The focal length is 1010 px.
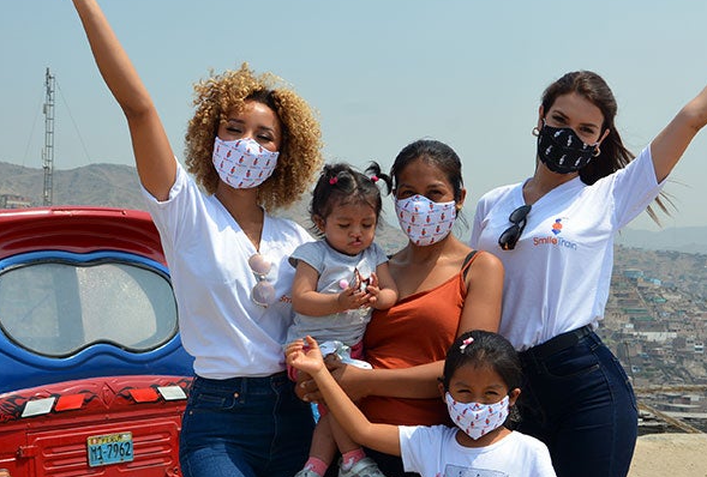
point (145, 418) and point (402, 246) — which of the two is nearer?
point (402, 246)

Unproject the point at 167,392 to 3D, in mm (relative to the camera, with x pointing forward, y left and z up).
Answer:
(5189, 945, -787)

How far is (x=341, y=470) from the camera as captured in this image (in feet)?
9.42

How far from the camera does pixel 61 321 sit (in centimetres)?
507

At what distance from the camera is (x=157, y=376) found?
5.24m

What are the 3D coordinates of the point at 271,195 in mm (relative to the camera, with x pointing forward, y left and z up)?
(3407, 270, 141)

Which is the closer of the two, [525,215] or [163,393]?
[525,215]

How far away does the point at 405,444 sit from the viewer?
9.33ft

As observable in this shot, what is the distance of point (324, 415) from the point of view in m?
2.97

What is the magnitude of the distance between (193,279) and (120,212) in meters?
2.60

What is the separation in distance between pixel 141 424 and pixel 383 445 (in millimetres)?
2558

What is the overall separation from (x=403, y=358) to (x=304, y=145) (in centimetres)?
85

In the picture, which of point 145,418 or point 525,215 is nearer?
point 525,215

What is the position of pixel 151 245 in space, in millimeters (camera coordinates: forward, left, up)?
(5552, 1085, -39)

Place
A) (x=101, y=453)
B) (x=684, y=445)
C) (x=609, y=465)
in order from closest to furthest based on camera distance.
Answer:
(x=609, y=465) < (x=101, y=453) < (x=684, y=445)

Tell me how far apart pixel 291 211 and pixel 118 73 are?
904 mm

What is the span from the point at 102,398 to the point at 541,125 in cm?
276

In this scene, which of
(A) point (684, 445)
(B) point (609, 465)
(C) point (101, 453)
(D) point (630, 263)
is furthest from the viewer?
(D) point (630, 263)

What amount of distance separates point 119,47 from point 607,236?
1.53 m

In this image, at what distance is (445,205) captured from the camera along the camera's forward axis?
2.98 m

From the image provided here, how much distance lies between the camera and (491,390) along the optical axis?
2765 mm

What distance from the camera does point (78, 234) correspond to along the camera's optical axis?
17.4ft

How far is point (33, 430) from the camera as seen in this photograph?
15.5ft
